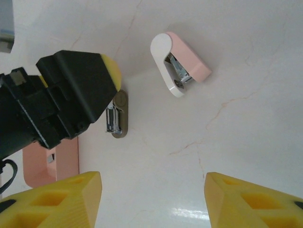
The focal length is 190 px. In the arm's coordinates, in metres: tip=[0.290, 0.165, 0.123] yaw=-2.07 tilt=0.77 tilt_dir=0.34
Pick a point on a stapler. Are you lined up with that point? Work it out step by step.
Stapler: pixel (180, 63)
Where the gripper would land if it went straight down: (218, 149)
Error right in the picture ≈ -0.030 m
Error up in the picture ≈ 0.085 m
Picture right, in the arm's axes = (cos(yaw), sin(yaw)) = (cos(-2.07), sin(-2.07)) = (-0.479, -0.878)
Picture up, in the arm's axes = (-sin(yaw), cos(yaw)) = (0.878, -0.479)
Move = error right · picture right + error up · picture up = -0.030 · (-0.479, -0.878) + 0.085 · (0.878, -0.479) = (0.089, -0.014) m
Target = tip + move = (0.290, 0.165) + (0.089, -0.014) = (0.379, 0.151) m
Distance to move = √(0.089² + (-0.014)²) = 0.090 m
Lined up (within 0.02 m)? 0.090 ≥ 0.02, so no
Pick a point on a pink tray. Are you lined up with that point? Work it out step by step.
Pink tray: pixel (66, 159)
Where the gripper would land if it went straight down: (218, 149)
Error right in the picture ≈ -0.237 m
Error up in the picture ≈ -0.038 m
Picture right, in the arm's axes = (cos(yaw), sin(yaw)) = (cos(-2.07), sin(-2.07)) = (-0.479, -0.878)
Picture up, in the arm's axes = (-sin(yaw), cos(yaw)) = (0.878, -0.479)
Move = error right · picture right + error up · picture up = -0.237 · (-0.479, -0.878) + (-0.038) · (0.878, -0.479) = (0.080, 0.226) m
Target = tip + move = (0.290, 0.165) + (0.080, 0.226) = (0.370, 0.391) m
Distance to move = √(0.080² + 0.226²) = 0.240 m
Lined up (within 0.02 m)? 0.240 ≥ 0.02, so no
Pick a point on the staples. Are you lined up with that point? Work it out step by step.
Staples: pixel (110, 122)
Where the gripper would land if it went straight down: (218, 149)
Error right in the picture ≈ -0.136 m
Error up in the picture ≈ 0.025 m
Picture right, in the arm's axes = (cos(yaw), sin(yaw)) = (cos(-2.07), sin(-2.07)) = (-0.479, -0.878)
Picture up, in the arm's axes = (-sin(yaw), cos(yaw)) = (0.878, -0.479)
Move = error right · picture right + error up · picture up = -0.136 · (-0.479, -0.878) + 0.025 · (0.878, -0.479) = (0.087, 0.107) m
Target = tip + move = (0.290, 0.165) + (0.087, 0.107) = (0.377, 0.272) m
Distance to move = √(0.087² + 0.107²) = 0.138 m
Lined up (within 0.02 m)? 0.138 ≥ 0.02, so no
